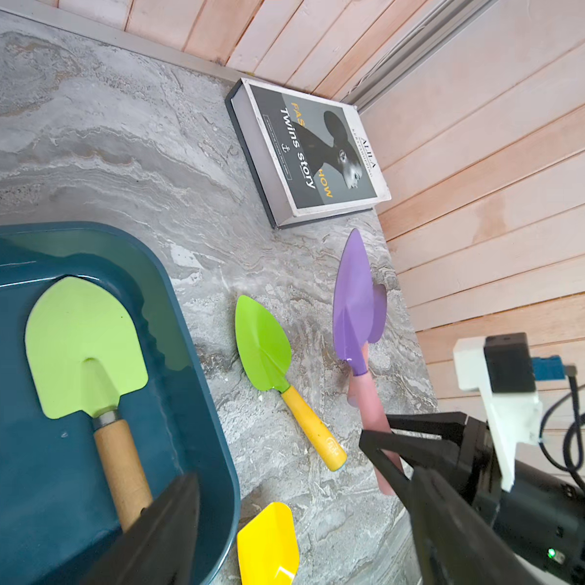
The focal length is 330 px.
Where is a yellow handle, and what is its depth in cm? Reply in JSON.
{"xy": [321, 437], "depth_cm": 36.4}
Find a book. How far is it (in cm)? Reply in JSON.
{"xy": [301, 132], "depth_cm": 45.1}
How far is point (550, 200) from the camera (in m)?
0.505
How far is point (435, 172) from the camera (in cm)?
60.1
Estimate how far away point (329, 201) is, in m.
0.459
